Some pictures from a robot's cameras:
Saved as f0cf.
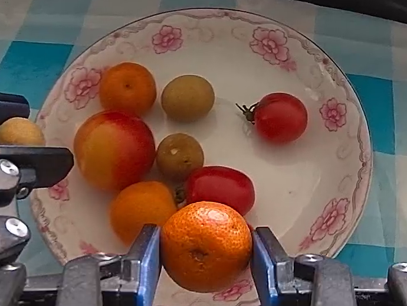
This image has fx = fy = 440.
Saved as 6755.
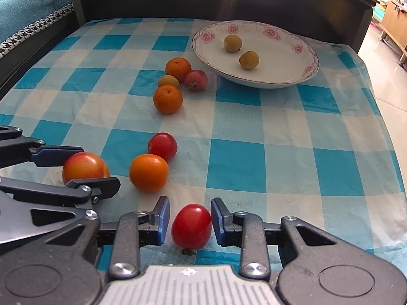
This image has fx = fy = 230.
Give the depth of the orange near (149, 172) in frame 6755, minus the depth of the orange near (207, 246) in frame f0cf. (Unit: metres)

0.05

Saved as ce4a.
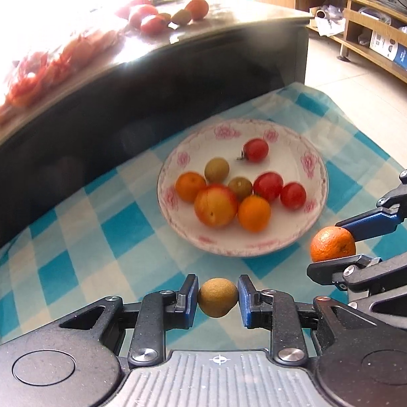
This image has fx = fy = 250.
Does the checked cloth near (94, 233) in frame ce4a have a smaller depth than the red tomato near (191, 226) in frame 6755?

nope

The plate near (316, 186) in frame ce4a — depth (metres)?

0.23

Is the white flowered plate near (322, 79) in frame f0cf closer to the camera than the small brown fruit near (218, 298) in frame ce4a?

nope

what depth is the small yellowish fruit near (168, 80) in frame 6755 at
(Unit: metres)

0.25

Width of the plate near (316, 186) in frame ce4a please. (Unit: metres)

0.17

